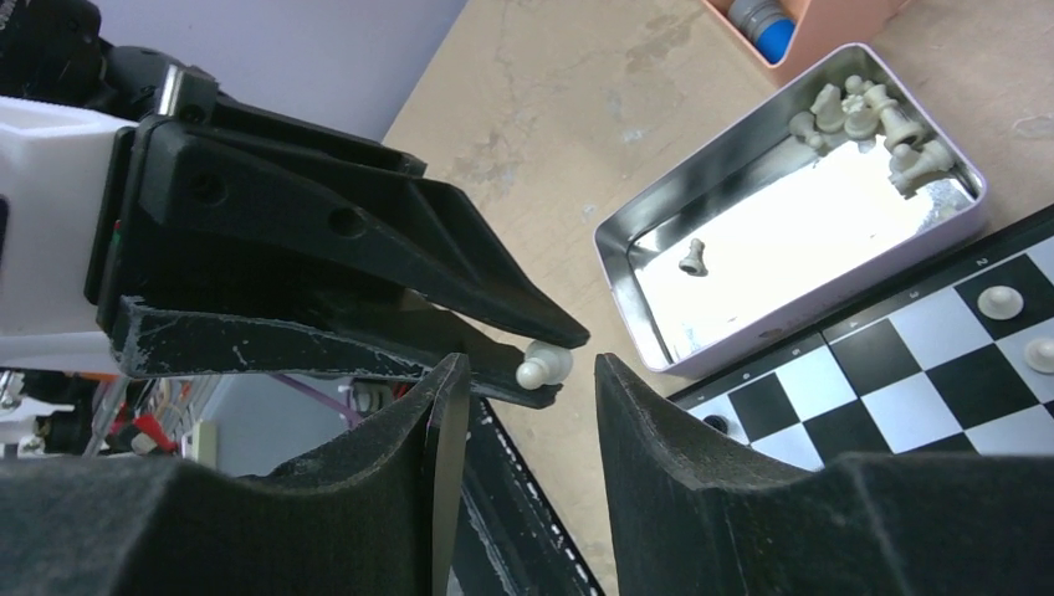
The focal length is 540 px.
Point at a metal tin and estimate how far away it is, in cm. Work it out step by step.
Pixel: (799, 216)
Opposite edges: (734, 124), (833, 306)
Size in the image = √((833 − 734)² + (306 − 124)²) = 207 px
True size ≈ 12.3 cm
Depth = focal length × true size / size in the image = 540 × 12.3 / 207 = 32.1 cm
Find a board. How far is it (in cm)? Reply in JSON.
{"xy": [905, 378], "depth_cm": 27.2}
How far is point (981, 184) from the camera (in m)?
0.24
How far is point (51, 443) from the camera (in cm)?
137.0
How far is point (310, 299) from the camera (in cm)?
16.1
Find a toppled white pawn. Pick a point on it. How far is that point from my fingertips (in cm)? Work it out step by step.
Where the fingertips would meet: at (531, 362), depth ≈ 15.0 cm
Toppled white pawn: at (543, 369), depth ≈ 16.4 cm
Forward = object depth − fingertip depth = 16.4 − 15.0 = 1.4 cm
Right of the fingertips ≈ 0.4 cm
Down from the fingertips ≈ 0.4 cm
Straight-line distance = √(forward² + right² + down²) = √(1.4² + 0.4² + 0.4²) = 1.5 cm
